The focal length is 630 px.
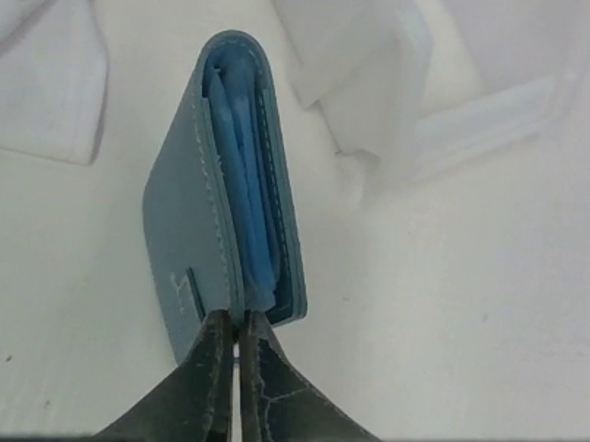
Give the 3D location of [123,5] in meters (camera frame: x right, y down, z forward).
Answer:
(-0.072, -0.090, 0.263)

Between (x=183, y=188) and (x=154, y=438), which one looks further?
(x=183, y=188)

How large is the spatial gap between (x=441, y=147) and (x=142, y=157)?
0.123 metres

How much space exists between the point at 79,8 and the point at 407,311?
0.188 metres

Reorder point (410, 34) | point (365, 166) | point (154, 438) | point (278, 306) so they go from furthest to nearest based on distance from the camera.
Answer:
point (365, 166)
point (410, 34)
point (278, 306)
point (154, 438)

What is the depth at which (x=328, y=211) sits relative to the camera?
0.283 m

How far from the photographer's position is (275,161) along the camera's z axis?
0.509 ft

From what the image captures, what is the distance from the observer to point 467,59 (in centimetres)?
34.3

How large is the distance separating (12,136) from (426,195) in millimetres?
187

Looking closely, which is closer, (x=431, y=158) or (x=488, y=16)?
(x=431, y=158)

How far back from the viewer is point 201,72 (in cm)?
15.4

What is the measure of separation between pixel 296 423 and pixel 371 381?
19.7 cm

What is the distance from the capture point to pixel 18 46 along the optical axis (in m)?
0.229

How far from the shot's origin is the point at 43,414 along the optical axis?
210mm

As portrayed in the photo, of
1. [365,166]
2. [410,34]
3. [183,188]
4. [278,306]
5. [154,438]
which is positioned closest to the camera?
[154,438]

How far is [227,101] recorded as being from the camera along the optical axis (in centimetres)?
15.7

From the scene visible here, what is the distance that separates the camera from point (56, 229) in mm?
227

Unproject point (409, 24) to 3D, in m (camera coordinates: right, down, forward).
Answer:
(0.039, -0.067, 0.224)

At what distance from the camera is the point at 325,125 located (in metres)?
0.293

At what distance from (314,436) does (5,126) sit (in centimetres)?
19.3

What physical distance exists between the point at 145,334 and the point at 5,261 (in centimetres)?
5.7

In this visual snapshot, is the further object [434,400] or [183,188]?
[434,400]

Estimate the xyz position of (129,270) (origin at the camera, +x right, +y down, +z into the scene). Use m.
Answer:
(-0.063, 0.019, 0.236)
